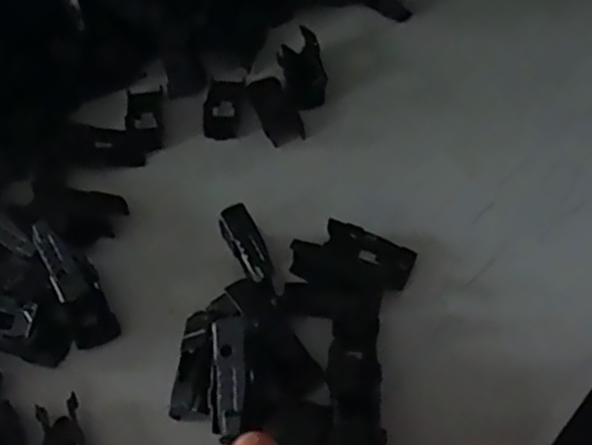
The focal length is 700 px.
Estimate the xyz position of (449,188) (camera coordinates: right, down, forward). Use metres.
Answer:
(0.093, -0.020, 0.429)

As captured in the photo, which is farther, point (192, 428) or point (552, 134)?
point (552, 134)

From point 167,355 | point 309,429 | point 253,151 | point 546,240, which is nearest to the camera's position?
point 309,429

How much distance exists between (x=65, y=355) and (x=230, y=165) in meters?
0.155

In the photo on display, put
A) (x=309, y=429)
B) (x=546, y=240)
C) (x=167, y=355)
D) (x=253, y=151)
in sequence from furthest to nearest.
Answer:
(x=253, y=151)
(x=546, y=240)
(x=167, y=355)
(x=309, y=429)

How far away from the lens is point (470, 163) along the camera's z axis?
0.438m

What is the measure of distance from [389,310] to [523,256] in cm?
8.6

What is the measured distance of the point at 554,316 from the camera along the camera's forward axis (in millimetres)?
379

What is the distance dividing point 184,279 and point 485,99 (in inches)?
8.93

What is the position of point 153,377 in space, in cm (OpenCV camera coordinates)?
(-7.3, 8.0, 36.0)

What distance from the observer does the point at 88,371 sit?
0.360m

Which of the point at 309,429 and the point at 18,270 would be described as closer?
the point at 309,429

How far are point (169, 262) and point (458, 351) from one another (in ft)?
0.545

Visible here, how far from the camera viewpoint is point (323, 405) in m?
0.330

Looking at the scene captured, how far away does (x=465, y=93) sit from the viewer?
1.537 feet

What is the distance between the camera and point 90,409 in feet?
1.134

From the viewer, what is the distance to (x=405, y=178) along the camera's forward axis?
434 mm

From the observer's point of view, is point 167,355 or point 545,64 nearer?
point 167,355

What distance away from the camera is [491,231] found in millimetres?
411

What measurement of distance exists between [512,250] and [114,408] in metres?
0.235

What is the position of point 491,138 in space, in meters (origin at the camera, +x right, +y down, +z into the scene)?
(0.122, -0.052, 0.444)

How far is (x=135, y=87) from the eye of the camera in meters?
0.486

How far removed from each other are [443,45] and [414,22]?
0.045 meters
